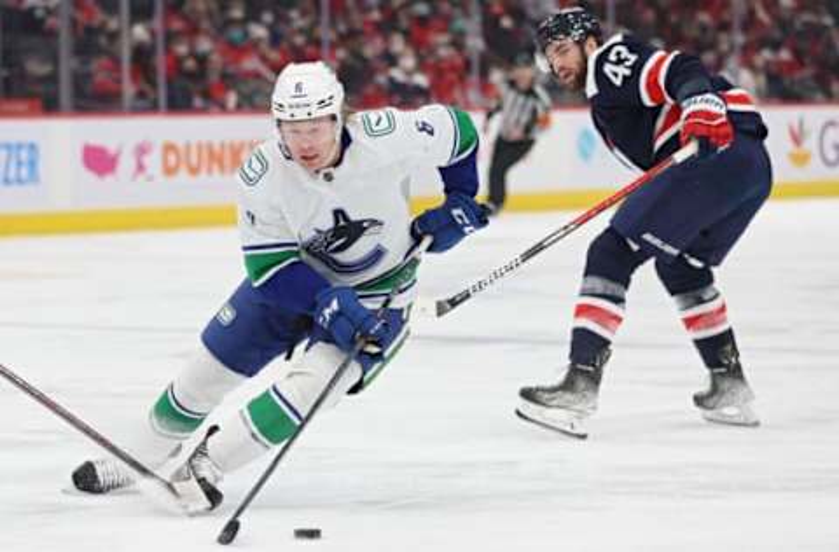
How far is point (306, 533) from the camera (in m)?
7.11
